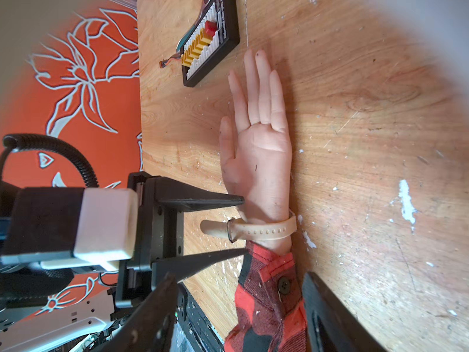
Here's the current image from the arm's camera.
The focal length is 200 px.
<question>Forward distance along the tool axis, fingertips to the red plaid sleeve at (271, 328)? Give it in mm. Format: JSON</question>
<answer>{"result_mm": 42}</answer>
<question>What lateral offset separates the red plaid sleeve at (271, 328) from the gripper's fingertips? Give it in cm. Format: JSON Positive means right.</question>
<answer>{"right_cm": 2.8}</answer>
